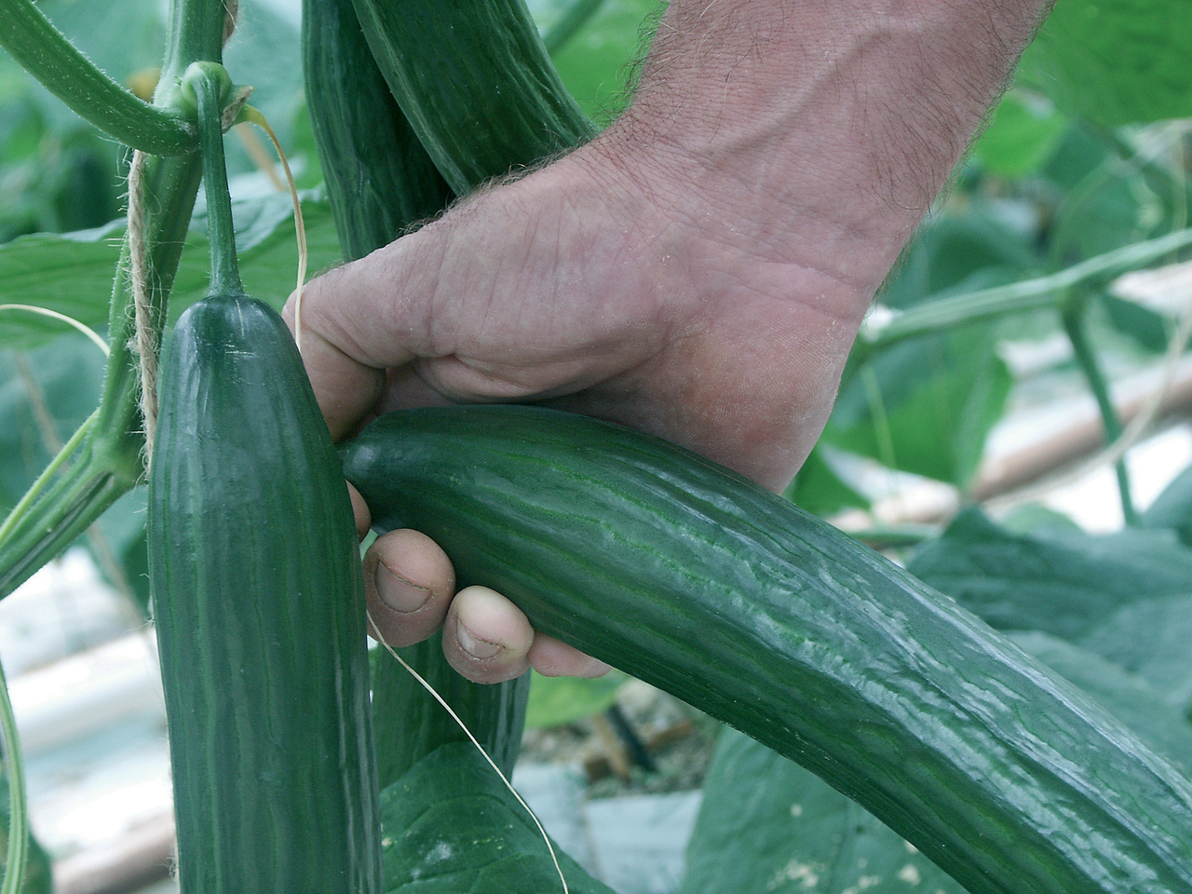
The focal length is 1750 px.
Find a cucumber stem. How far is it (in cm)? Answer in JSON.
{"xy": [216, 174], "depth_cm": 37.3}
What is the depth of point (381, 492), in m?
0.422
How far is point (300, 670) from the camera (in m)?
0.367
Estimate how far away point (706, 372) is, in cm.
45.5
